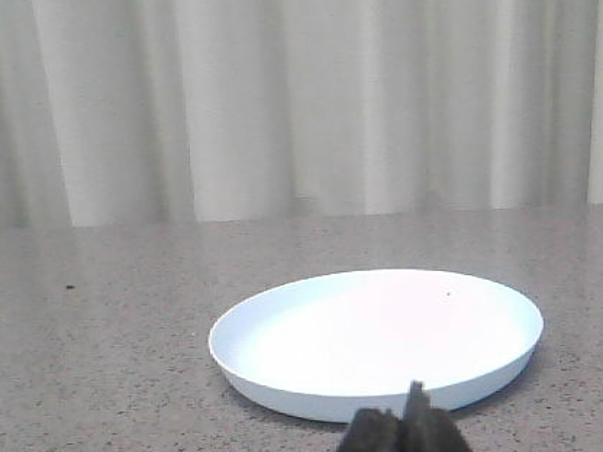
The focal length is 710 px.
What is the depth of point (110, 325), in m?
0.471
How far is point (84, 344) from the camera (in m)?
0.443
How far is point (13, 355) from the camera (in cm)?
43.0
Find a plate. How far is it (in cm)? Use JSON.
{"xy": [376, 336], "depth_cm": 43.0}
